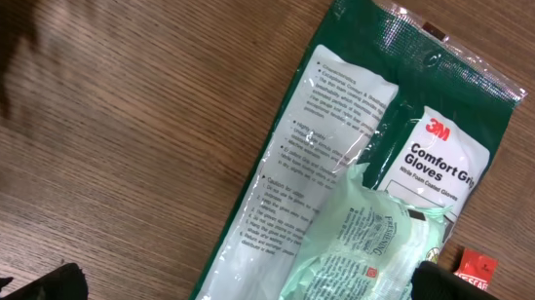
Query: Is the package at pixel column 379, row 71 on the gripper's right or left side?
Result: right
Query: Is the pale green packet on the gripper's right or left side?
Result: right
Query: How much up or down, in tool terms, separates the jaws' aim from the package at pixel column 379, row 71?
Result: up 4.3 cm
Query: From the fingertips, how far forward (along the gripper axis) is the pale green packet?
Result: 5.1 cm
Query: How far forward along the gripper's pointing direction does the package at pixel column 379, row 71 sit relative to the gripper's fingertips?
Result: 11.6 cm
